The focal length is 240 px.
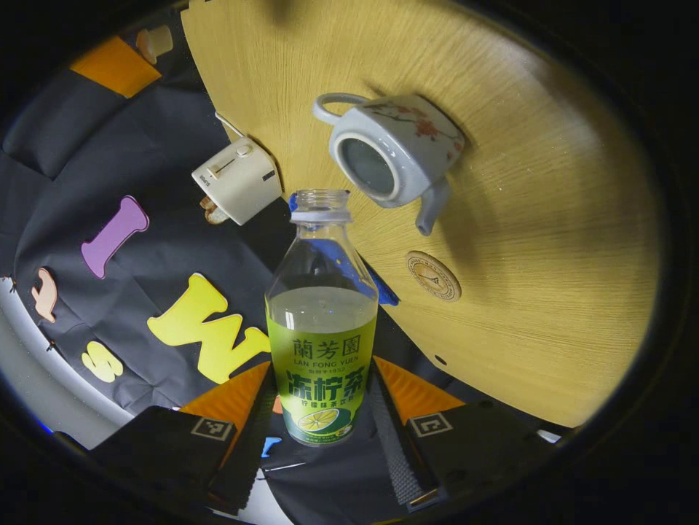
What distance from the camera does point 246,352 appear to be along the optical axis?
56.4cm

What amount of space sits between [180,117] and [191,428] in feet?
2.627

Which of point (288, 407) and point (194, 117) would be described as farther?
point (194, 117)

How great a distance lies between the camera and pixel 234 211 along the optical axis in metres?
0.416

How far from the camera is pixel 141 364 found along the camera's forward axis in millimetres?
475

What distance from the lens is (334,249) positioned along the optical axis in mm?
110

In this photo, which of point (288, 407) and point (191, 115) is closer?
point (288, 407)

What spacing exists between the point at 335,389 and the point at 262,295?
509 millimetres

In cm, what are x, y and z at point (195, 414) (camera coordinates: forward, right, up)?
(6.3, -6.3, -7.5)

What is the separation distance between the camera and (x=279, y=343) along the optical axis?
0.334 ft

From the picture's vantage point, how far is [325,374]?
0.100 m

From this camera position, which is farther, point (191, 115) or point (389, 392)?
point (191, 115)

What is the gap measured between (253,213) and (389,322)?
1.743 feet

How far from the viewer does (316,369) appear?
99mm

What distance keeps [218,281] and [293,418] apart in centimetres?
52.5

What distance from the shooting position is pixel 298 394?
10.3 centimetres

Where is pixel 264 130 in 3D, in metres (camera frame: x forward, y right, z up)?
(0.346, -0.146, 0.281)

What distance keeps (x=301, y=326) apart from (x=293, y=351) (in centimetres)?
1.7

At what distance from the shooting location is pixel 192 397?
532 millimetres

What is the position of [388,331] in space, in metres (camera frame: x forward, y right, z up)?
(0.701, 0.128, -0.244)

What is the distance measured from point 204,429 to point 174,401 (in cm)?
88.3
